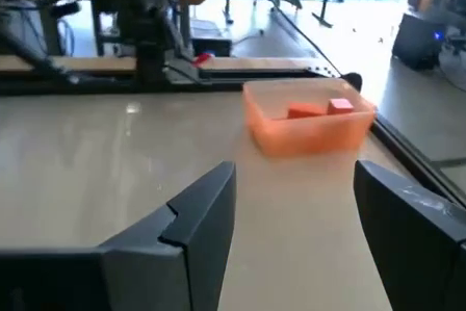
distance from fingertips to the red block near <300, 109>?
(a) 84.4 centimeters
(b) 43.4 centimeters
(b) 43.4 centimeters
